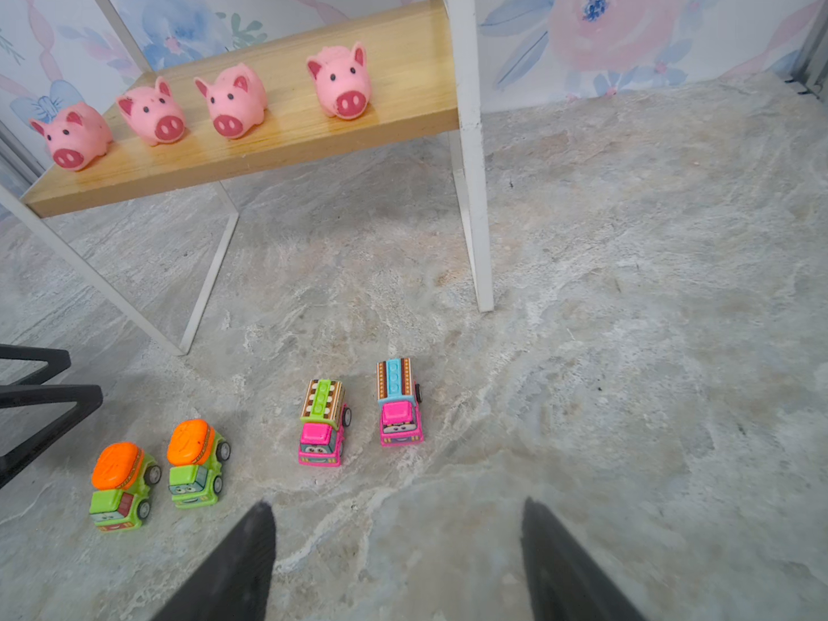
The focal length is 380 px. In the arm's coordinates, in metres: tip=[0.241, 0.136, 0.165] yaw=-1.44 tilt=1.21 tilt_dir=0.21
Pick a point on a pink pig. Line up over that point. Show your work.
Pink pig: at (337, 66)
Going straight down, the gripper lands at: (452, 605)
Offset right in the image ≈ -0.022 m
Offset up in the image ≈ 0.199 m
Image right, in the arm's axes = (cos(yaw), sin(yaw)) = (cos(-1.44), sin(-1.44)) = (0.130, -0.991)
Image up, in the arm's axes = (-sin(yaw), cos(yaw)) = (0.991, 0.130)
Move = offset right × image right + offset up × image up = -0.022 × (0.130, -0.991) + 0.199 × (0.991, 0.130) = (0.194, 0.048) m
Target = tip + move = (0.241, 0.136) + (0.194, 0.048) = (0.435, 0.184) m
Length of the move = √(0.194² + 0.048²) = 0.200 m
Lined up to begin with (within 0.02 m)? 0.200 ≥ 0.02, so no
